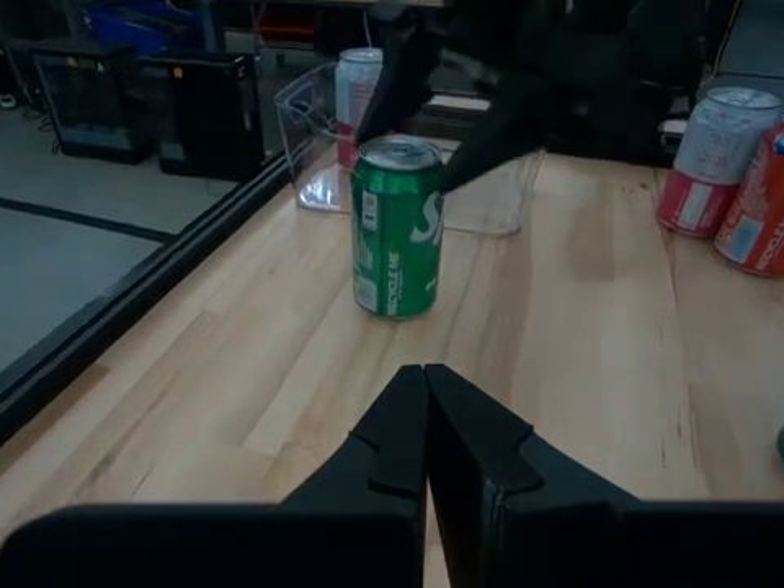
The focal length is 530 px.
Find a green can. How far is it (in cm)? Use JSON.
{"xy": [396, 198], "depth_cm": 33.2}
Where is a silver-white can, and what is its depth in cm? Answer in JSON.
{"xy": [734, 116], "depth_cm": 43.1}
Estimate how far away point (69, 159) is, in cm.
279.6
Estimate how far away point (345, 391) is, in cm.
34.5
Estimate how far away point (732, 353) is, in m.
0.373
